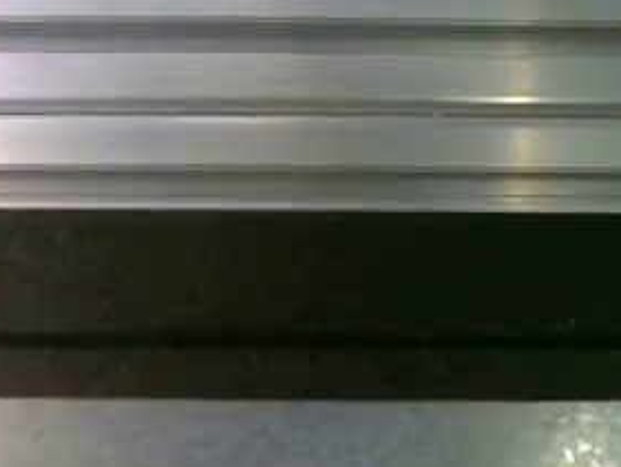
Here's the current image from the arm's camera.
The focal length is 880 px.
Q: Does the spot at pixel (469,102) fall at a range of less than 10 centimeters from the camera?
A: No
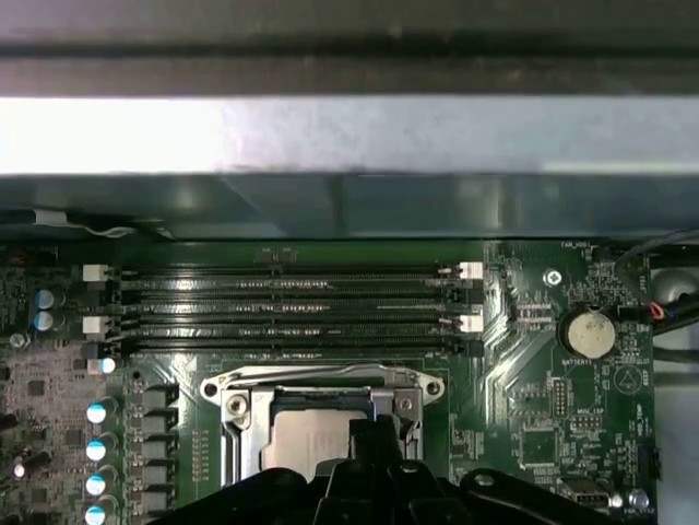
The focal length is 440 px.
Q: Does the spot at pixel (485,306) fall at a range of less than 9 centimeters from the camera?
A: No
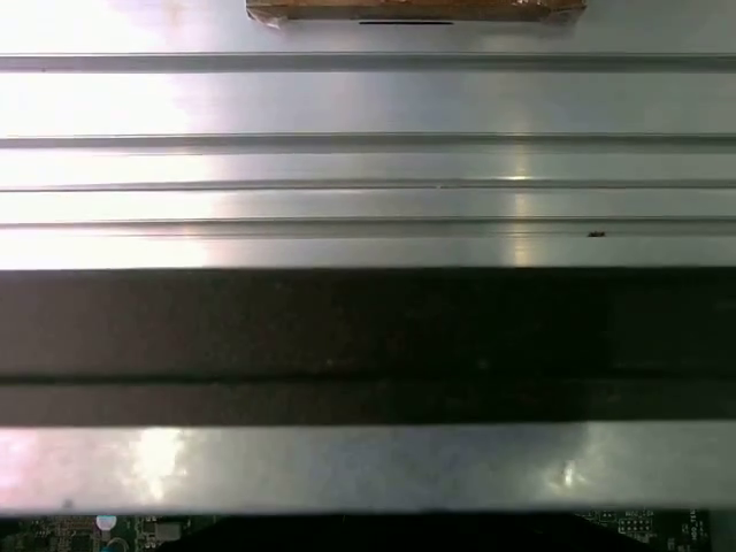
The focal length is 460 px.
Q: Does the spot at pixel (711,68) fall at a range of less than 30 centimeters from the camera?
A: Yes
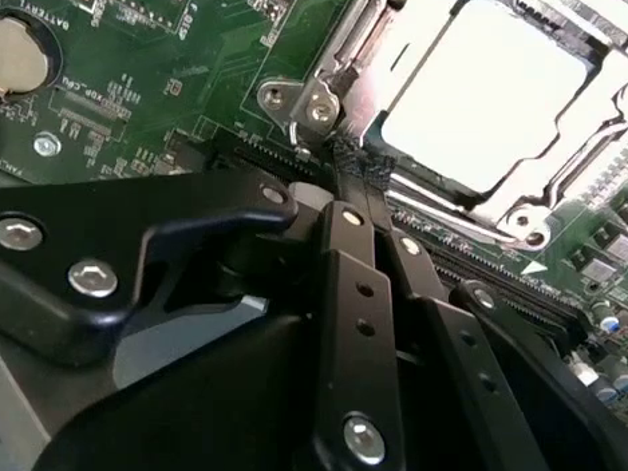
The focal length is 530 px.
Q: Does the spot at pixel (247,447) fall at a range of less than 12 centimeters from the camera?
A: Yes
